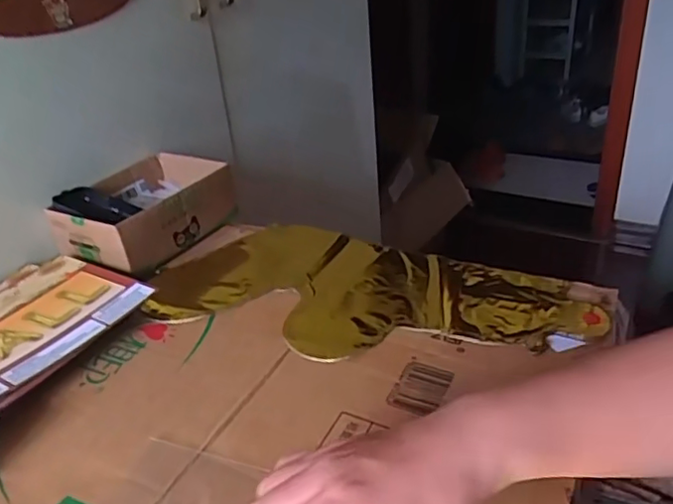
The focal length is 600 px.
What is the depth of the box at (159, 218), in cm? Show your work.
Edges: (60, 252), (229, 167)
True size ≈ 22.7 cm
Size in the image = sqrt((229 - 60)^2 + (252 - 167)^2) = 189 px
Depth = focal length * true size / size in the image = 600 * 22.7 / 189 = 72.1 cm
